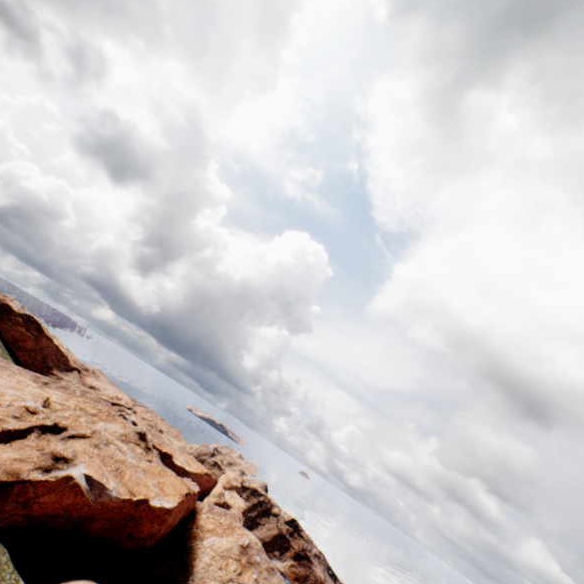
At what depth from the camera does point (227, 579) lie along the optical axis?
1848 inches

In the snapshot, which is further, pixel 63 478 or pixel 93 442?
pixel 93 442

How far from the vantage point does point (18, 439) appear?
1404 inches

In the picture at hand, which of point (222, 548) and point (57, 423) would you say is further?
point (222, 548)

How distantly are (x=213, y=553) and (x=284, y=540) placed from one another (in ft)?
112

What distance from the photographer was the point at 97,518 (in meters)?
35.3

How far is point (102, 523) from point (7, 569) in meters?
12.4

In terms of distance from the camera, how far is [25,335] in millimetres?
64658

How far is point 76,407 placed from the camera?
2210 inches

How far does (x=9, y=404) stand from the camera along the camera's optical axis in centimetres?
3955

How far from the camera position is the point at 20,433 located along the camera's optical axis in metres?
36.2

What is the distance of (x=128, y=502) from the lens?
121 ft

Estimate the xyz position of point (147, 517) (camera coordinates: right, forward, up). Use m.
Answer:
(-18.13, 39.96, -27.85)

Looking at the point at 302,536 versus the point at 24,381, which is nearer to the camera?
the point at 24,381

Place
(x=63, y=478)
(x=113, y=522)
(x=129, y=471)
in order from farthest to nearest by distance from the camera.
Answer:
1. (x=129, y=471)
2. (x=113, y=522)
3. (x=63, y=478)

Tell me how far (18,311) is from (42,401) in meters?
28.8

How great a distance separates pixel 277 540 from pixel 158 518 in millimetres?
51423

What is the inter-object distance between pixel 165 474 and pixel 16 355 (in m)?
41.3

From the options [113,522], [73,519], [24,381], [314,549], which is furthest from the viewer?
[314,549]

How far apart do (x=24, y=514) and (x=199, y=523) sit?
121ft

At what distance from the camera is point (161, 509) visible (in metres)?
40.7

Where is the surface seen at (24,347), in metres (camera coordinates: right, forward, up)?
(-55.42, 64.37, -11.40)

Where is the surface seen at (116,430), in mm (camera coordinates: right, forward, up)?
(-32288, 58021, -25148)
